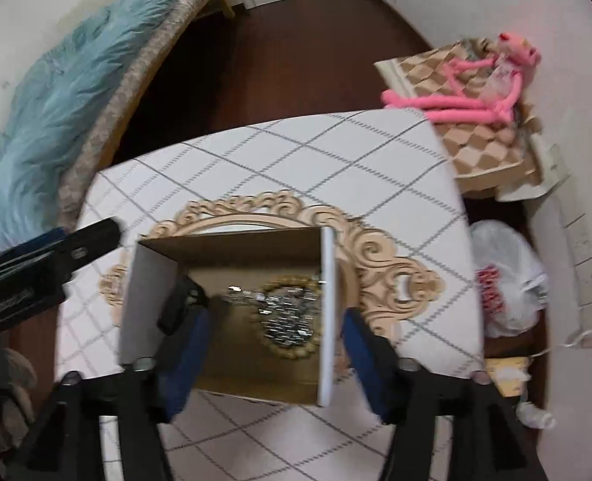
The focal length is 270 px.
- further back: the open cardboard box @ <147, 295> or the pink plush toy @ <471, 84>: The pink plush toy
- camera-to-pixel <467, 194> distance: 0.512 m
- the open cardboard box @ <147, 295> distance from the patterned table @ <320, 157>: 0.236 m
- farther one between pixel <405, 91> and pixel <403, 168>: Pixel <405, 91>
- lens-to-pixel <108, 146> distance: 0.556 m
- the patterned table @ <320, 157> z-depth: 0.291 m
